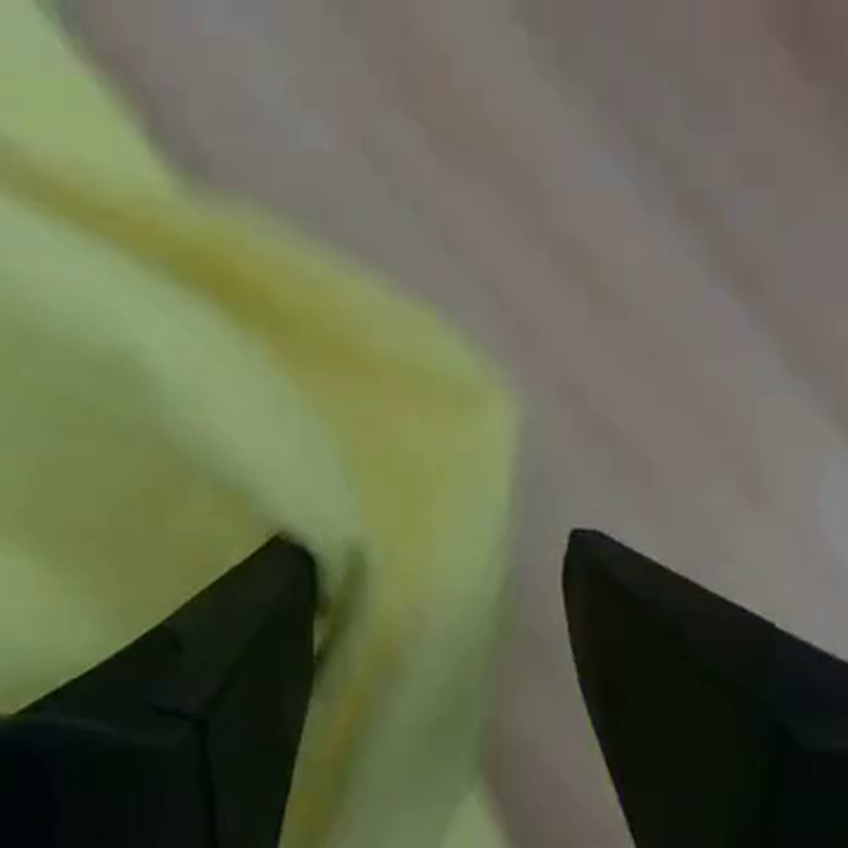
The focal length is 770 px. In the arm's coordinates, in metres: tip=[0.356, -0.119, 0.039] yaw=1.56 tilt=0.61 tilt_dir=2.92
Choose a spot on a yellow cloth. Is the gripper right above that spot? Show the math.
Yellow cloth: at (1, 378)
Going straight down, the gripper lands at: (386, 572)
Offset right in the image ≈ -0.071 m
Offset up in the image ≈ 0.033 m
Image right, in the arm's axes = (cos(yaw), sin(yaw)) = (cos(1.56), sin(1.56)) = (0.011, 1.000)
Image up, in the arm's axes = (-sin(yaw), cos(yaw)) = (-1.000, 0.011)
Move = offset right × image right + offset up × image up = -0.071 × (0.011, 1.000) + 0.033 × (-1.000, 0.011) = (-0.034, -0.071) m
Goal = tip + move = (0.356, -0.119) + (-0.034, -0.071) = (0.322, -0.190) m
Length of the move = √((-0.034)² + (-0.071)²) = 0.079 m
Lined up (within 0.02 m)? 0.079 ≥ 0.02, so no
